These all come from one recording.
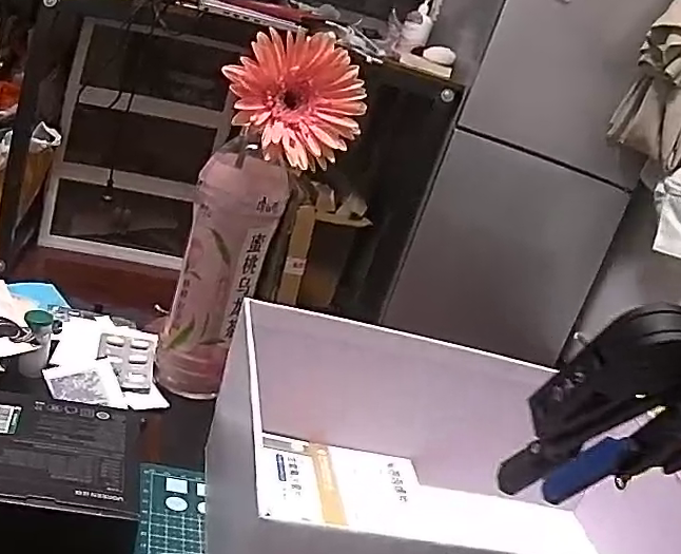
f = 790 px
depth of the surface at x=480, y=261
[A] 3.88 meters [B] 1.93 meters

B

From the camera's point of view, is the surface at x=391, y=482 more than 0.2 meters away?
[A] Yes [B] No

A

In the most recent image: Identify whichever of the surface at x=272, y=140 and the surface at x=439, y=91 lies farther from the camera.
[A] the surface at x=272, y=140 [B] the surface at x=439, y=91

B

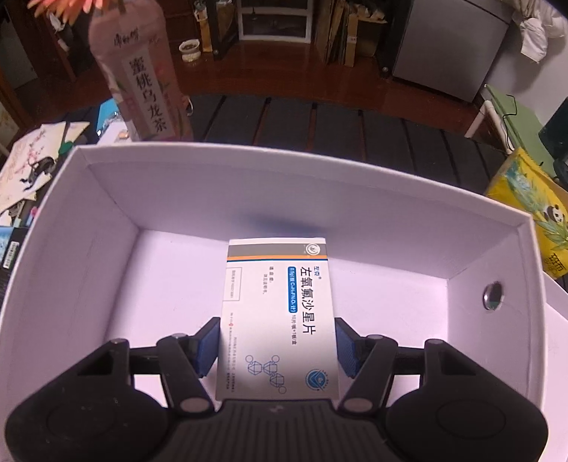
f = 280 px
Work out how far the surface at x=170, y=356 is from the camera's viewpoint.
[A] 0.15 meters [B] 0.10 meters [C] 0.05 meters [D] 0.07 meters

D

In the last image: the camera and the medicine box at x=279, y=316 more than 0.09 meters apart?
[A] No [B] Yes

B

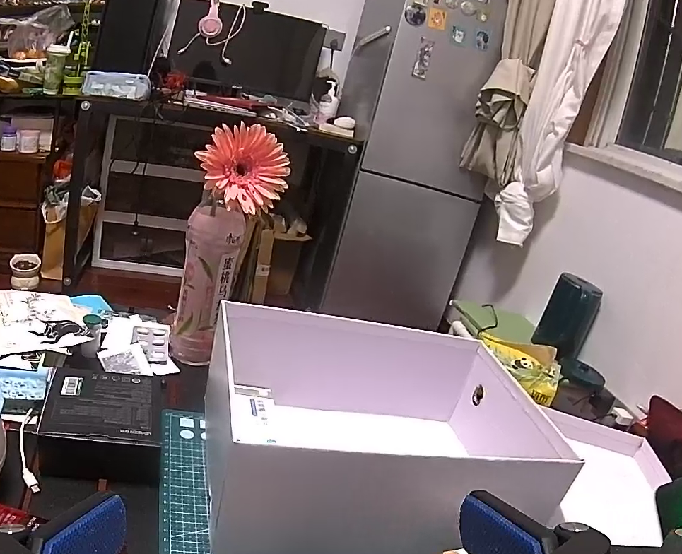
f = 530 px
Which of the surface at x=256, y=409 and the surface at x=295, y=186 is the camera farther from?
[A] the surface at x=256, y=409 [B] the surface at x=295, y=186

B

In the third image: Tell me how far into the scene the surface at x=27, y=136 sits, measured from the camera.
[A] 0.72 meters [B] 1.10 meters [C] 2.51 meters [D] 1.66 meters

D

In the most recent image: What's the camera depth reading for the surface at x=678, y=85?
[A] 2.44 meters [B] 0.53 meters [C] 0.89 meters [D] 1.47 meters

D

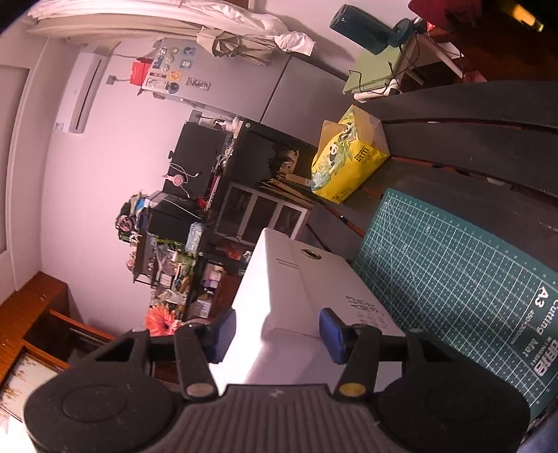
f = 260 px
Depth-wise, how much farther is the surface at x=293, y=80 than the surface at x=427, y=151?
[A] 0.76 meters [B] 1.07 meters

B

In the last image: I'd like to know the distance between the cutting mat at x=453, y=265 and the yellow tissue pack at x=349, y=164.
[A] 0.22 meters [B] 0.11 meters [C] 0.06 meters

A

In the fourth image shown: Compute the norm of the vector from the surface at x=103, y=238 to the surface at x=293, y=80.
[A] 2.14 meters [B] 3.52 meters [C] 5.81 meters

A

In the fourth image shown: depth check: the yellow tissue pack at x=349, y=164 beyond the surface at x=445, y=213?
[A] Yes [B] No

A

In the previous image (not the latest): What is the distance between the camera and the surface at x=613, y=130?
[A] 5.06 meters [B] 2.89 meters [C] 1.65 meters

C

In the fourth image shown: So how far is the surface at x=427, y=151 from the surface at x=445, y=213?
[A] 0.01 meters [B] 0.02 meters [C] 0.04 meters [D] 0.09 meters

D

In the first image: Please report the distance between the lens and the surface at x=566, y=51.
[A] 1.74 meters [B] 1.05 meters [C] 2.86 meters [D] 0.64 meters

A

